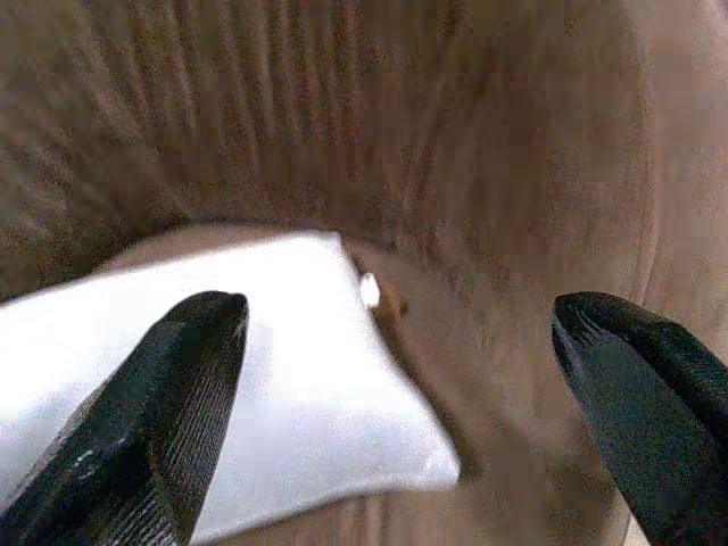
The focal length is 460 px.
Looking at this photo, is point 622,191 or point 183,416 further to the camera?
point 622,191

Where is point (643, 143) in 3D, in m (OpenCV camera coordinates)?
(0.170, -0.076, 0.277)

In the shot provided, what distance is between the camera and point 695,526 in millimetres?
67

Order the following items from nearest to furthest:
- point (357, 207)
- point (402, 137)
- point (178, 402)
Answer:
1. point (178, 402)
2. point (402, 137)
3. point (357, 207)

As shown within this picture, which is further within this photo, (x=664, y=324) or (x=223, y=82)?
(x=223, y=82)

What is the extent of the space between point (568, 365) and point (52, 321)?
40.1 centimetres

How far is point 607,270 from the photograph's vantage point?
28.4 centimetres

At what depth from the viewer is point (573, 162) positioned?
30.2cm

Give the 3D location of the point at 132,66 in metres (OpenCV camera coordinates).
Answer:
(-0.247, -0.220, 0.502)

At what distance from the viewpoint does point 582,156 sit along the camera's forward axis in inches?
11.71

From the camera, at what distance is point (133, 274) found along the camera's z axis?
0.407m

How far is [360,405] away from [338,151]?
0.906ft

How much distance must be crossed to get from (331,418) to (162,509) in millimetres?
282

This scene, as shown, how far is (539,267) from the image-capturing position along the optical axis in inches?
12.90

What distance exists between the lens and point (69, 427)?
0.061 m

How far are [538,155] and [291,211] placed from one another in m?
0.332

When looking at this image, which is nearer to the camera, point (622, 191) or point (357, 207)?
point (622, 191)

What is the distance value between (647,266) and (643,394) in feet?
0.772

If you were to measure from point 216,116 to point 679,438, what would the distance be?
0.531m

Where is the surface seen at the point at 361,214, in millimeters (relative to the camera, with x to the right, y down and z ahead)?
(0, -64, 543)

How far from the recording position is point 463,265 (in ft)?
1.434

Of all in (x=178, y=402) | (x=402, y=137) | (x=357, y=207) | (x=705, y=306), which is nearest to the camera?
(x=178, y=402)

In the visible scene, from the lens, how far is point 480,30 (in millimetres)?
363
